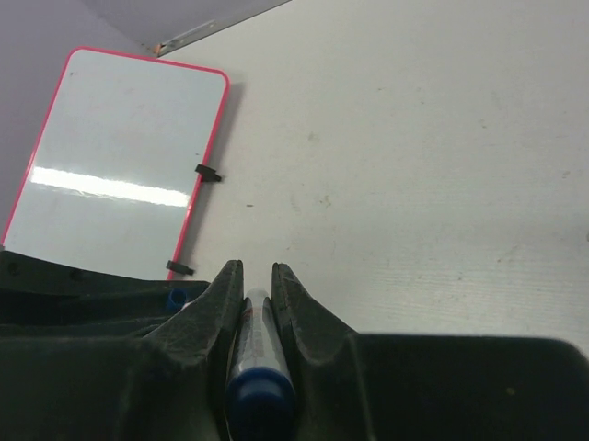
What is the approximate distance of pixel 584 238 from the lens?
0.334 metres

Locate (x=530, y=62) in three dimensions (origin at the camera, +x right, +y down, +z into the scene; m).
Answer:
(0.228, -0.154, 0.401)

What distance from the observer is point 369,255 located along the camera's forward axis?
1.437ft

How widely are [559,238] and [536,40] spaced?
20.1 cm

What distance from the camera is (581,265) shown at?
331 mm

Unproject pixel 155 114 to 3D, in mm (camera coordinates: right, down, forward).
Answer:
(-225, -171, 627)

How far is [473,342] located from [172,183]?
61.2cm

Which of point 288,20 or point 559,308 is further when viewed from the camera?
point 288,20

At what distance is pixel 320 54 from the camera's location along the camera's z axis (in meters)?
0.574

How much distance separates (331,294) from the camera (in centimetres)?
45.0

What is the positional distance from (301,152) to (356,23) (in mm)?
195

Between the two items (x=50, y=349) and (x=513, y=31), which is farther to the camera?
(x=513, y=31)

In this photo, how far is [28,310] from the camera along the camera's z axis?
204 millimetres

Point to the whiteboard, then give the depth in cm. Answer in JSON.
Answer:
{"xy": [112, 165], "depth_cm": 61.9}

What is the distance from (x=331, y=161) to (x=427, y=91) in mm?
133

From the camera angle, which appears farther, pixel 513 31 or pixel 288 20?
pixel 288 20

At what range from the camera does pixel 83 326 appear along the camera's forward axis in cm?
21.2

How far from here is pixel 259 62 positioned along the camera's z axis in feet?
2.145
